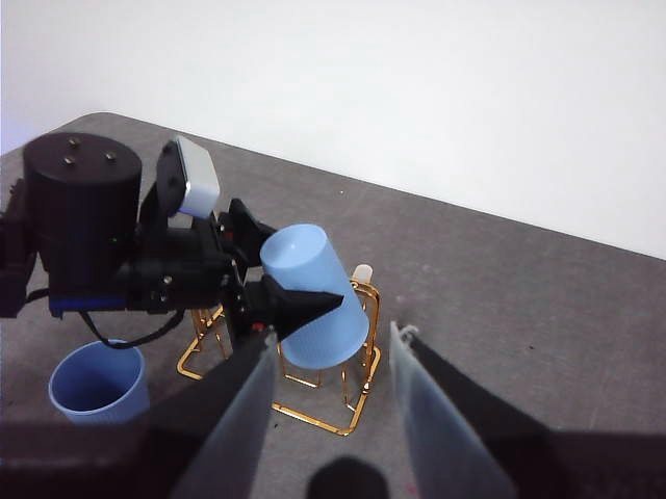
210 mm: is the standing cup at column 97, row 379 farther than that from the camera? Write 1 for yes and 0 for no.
1
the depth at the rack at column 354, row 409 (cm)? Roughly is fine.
approximately 54 cm
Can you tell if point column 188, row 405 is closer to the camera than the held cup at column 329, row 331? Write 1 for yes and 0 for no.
1
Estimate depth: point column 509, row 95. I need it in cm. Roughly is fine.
approximately 72 cm
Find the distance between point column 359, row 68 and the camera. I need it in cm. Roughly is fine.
approximately 78 cm
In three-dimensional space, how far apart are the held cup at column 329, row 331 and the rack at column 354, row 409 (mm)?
approximately 196 mm
